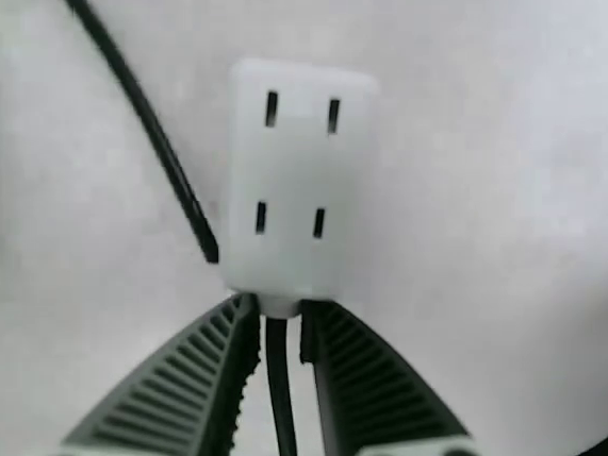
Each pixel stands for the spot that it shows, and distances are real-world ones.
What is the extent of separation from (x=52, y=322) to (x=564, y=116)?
0.573ft

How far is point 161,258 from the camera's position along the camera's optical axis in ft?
0.504

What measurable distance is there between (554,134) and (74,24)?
13.0cm

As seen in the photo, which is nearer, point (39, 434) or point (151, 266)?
point (151, 266)

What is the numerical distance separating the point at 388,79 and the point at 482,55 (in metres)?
0.025

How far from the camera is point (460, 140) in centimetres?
13.8

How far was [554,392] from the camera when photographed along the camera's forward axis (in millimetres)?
209

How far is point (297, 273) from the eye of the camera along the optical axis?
13.6cm

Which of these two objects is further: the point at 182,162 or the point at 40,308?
the point at 40,308

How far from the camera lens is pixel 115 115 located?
12.4 cm

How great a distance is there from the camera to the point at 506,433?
22.3 centimetres

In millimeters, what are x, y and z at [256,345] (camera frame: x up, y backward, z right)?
(-34, -137, -14)

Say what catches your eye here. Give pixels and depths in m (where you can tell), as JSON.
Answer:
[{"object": "outlet block", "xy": [295, 175], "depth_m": 0.126}, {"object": "black cord", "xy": [279, 399]}]

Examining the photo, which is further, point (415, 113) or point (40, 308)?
point (40, 308)

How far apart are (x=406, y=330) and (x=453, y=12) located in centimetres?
11.2

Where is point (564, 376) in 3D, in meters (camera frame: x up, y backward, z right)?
(-0.062, -0.203, 0.108)

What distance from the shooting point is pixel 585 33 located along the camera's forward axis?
12.3 centimetres

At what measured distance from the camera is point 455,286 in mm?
171
